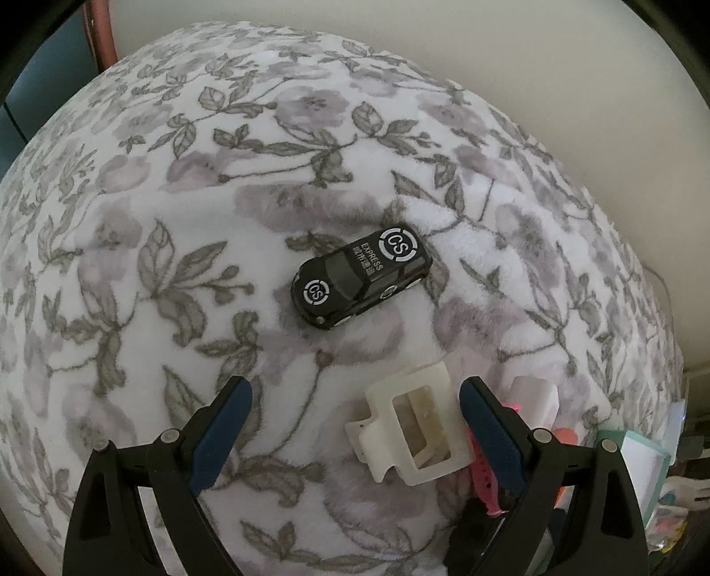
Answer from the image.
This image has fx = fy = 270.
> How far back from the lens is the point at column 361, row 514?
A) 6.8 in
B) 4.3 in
B) 4.3 in
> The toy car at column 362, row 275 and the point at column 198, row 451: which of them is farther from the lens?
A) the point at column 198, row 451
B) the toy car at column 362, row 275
B) the toy car at column 362, row 275
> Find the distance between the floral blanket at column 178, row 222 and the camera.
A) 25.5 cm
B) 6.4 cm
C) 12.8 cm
C) 12.8 cm
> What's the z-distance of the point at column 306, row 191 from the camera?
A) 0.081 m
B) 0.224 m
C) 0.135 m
C) 0.135 m
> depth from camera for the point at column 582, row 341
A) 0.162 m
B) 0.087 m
A) 0.162 m
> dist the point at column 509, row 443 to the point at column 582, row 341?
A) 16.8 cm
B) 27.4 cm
A) 16.8 cm
